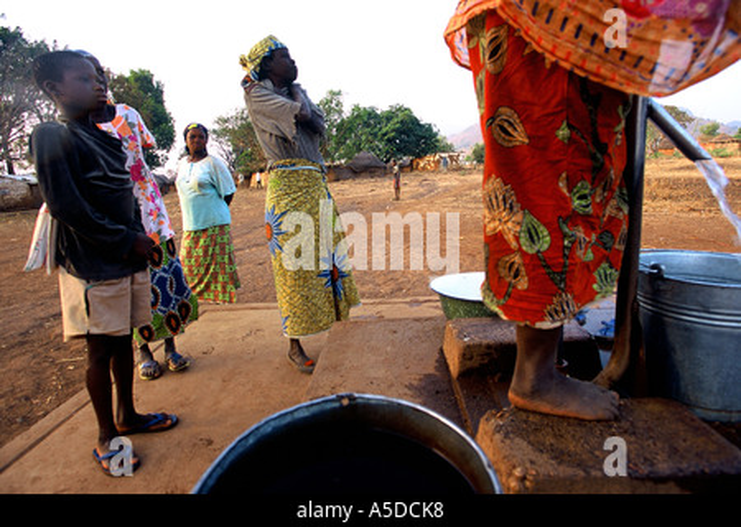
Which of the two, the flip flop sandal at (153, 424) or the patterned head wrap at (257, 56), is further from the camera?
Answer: the patterned head wrap
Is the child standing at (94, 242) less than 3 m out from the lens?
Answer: yes
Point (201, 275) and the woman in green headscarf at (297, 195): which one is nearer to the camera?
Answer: the woman in green headscarf at (297, 195)
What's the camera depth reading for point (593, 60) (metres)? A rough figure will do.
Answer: roughly 1.0 m
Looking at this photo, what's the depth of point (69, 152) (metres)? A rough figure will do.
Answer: roughly 1.5 m
